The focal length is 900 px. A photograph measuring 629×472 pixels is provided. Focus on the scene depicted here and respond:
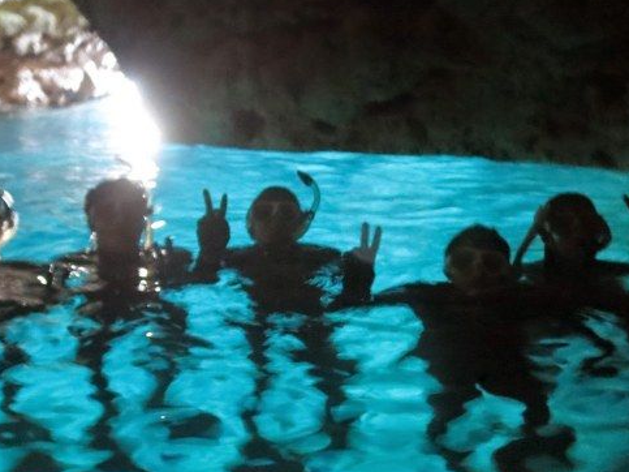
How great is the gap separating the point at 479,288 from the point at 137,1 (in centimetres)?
246

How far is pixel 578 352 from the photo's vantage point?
14.9ft

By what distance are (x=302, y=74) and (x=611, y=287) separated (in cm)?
194

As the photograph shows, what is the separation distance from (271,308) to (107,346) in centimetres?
97

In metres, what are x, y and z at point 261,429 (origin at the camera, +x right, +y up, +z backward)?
(-0.23, -0.84, -3.89)

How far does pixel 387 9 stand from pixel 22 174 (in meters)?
6.67

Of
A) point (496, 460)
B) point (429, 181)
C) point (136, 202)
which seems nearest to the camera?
point (496, 460)

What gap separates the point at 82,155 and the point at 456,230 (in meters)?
5.71

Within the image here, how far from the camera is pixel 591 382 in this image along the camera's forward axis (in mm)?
4217

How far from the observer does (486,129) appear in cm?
492

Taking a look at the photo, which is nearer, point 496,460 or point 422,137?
point 496,460

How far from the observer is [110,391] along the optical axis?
4288 mm

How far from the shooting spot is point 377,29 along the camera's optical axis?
182 inches

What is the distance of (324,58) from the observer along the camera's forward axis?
187 inches

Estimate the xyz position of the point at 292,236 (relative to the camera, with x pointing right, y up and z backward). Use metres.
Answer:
(-0.12, 0.00, -5.02)

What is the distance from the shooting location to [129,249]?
5299 mm

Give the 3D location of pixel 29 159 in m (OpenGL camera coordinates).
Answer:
(-3.53, 0.94, -11.13)

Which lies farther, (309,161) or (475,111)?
(309,161)

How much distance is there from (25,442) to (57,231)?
4378 mm

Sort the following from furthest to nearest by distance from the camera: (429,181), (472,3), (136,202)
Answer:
(429,181) > (136,202) > (472,3)

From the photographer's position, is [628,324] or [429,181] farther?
[429,181]

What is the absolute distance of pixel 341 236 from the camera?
7.59 metres

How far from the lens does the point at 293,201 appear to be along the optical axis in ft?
16.3
